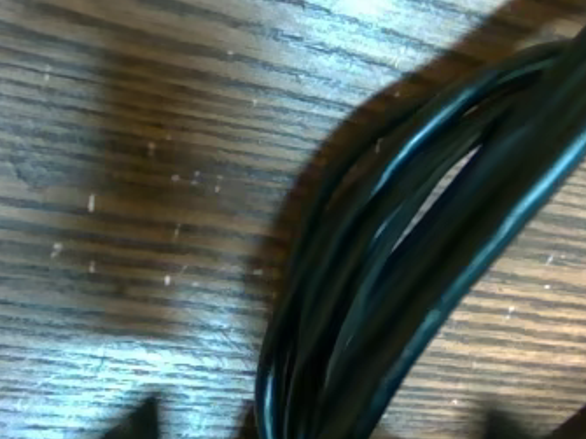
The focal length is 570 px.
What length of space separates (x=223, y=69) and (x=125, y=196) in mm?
29

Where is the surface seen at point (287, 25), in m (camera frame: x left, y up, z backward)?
(0.001, 0.034, -0.100)

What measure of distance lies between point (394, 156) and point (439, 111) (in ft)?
0.038

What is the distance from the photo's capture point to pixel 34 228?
104 millimetres

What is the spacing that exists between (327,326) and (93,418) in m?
0.054

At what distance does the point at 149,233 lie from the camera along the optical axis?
10.7 centimetres

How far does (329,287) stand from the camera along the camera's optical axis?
0.099 meters

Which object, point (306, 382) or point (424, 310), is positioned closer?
point (424, 310)

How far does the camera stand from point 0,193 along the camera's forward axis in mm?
102

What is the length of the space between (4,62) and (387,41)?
6.5 cm

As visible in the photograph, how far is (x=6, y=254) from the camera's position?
0.343 feet

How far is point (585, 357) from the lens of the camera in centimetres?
13.0

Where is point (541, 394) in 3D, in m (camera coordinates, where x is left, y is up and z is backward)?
(-0.059, -0.041, -0.131)

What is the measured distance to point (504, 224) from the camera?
0.073 meters

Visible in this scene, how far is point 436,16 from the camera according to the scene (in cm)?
10.4

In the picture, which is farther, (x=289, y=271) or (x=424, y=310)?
(x=289, y=271)

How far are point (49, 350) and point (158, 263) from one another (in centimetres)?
2.7

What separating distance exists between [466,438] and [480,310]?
33 millimetres

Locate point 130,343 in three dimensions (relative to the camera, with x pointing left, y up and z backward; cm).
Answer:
(3.1, -2.4, -11.3)

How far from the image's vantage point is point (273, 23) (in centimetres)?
10.0

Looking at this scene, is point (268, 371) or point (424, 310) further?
point (268, 371)
